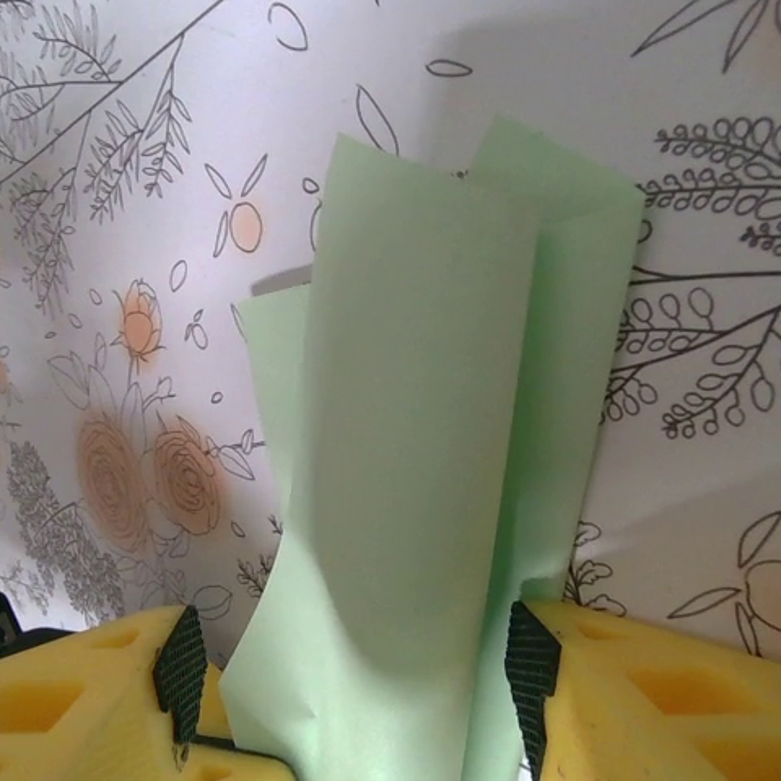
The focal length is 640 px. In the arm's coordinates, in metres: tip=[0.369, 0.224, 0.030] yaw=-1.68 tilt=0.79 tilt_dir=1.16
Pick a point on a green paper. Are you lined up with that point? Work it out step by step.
Green paper: pixel (350, 676)
Going straight down, the gripper lands at: (375, 620)
Offset right in the image ≈ -0.005 m
Offset up in the image ≈ -0.013 m
Image right, in the arm's axes = (cos(yaw), sin(yaw)) = (cos(-1.68), sin(-1.68)) = (-0.109, -0.994)
Image up, in the arm's axes = (-sin(yaw), cos(yaw)) = (0.994, -0.109)
Move = offset right × image right + offset up × image up = -0.005 × (-0.109, -0.994) + (-0.013) × (0.994, -0.109) = (-0.012, 0.006) m
Goal = tip + move = (0.369, 0.224) + (-0.012, 0.006) = (0.357, 0.230) m
Distance to move = √((-0.012)² + 0.006²) = 0.013 m
Lined up (within 0.02 m)? 0.013 < 0.02, so yes
